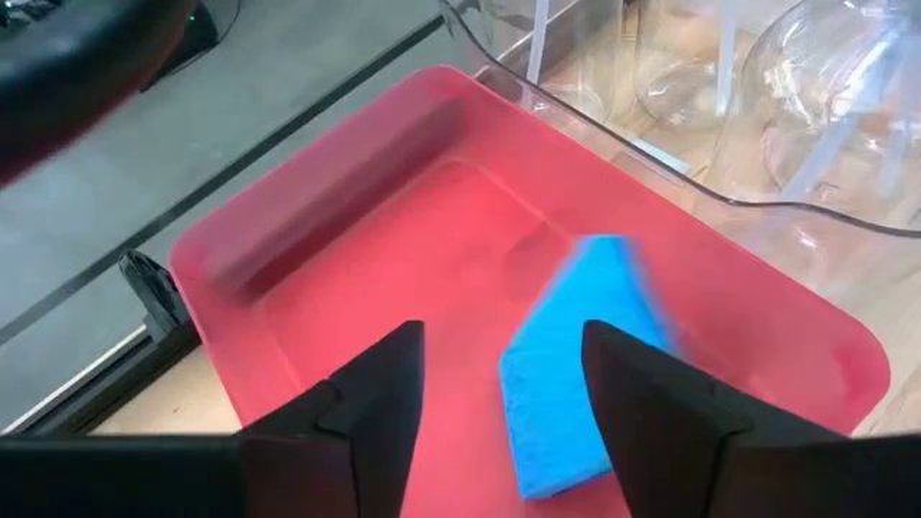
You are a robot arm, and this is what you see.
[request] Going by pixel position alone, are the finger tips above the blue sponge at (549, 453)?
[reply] Yes.
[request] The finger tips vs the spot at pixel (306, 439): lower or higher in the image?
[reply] The finger tips are higher in the image.
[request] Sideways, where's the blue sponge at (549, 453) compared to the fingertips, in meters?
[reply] It's 0.024 meters right.
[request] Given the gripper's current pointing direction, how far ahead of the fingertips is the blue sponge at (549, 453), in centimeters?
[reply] About 5.5 centimeters.
